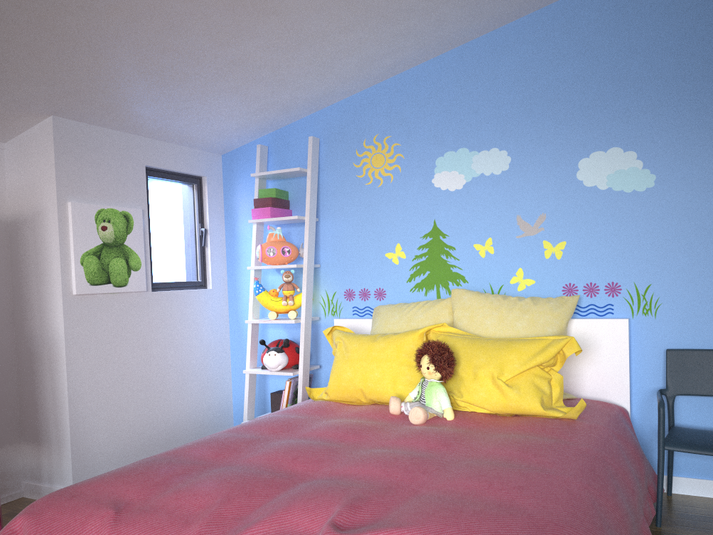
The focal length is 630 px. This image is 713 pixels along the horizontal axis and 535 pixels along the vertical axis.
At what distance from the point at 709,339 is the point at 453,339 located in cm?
115

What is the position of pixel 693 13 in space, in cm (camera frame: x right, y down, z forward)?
(148, -111, 283)

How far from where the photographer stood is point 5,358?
307 centimetres

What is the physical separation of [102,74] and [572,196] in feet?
7.21

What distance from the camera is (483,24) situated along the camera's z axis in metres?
3.14

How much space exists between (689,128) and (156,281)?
2804 millimetres

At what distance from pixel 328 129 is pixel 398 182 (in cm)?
55

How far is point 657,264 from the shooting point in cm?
288

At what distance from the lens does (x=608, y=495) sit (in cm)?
188

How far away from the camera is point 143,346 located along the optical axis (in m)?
3.38

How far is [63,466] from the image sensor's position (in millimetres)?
2975

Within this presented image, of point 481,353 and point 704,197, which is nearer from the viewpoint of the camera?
point 481,353

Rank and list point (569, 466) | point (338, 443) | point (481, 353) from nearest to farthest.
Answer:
1. point (569, 466)
2. point (338, 443)
3. point (481, 353)

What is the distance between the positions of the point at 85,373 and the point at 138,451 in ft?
1.83

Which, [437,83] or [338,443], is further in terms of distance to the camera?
[437,83]

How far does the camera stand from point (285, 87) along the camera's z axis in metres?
3.29

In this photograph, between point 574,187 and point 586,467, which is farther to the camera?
point 574,187

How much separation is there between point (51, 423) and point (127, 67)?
170cm

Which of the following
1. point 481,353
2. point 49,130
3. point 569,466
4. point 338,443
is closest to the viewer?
point 569,466

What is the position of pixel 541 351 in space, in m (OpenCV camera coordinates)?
(0.74, 0.34, 2.51)

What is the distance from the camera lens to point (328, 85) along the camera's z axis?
11.1 ft

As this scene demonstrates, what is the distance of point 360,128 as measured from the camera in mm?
3586

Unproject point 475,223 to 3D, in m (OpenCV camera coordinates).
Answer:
(0.62, -0.22, 3.28)
